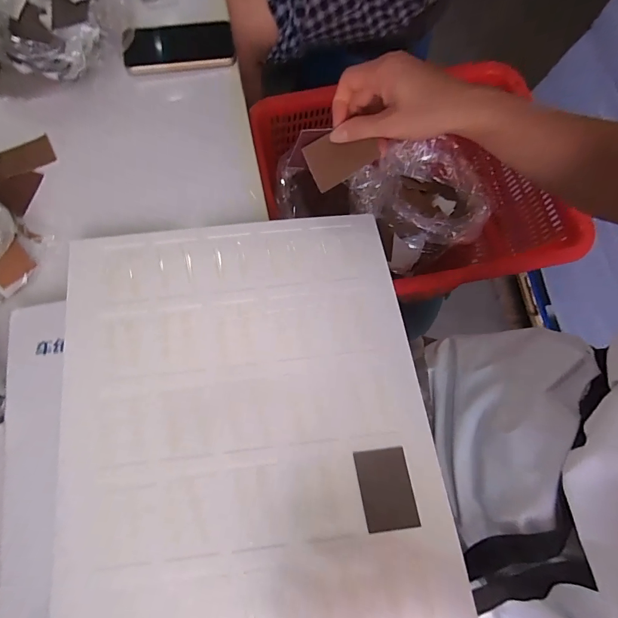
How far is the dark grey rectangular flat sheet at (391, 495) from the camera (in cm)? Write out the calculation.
Edges: (378, 449), (394, 531)
Actual size ≈ 7.7 cm
Size in the image = √((394 − 378)² + (531 − 449)²) = 84 px
Focal length ≈ 350 px
Distance = focal length × actual size / size in the image = 350 × 7.7 / 84 = 32.1 cm
